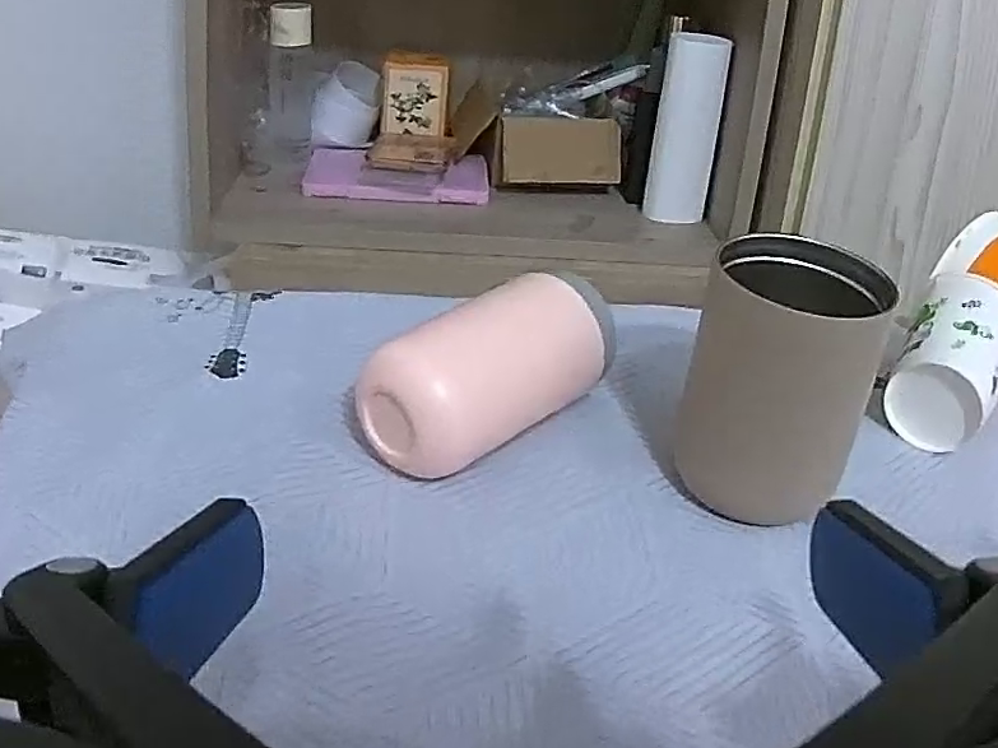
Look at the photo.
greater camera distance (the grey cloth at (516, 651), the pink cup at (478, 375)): the pink cup
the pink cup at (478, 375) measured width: 6 centimeters
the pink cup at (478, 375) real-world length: 12 centimeters
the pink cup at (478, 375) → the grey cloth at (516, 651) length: 11 centimeters
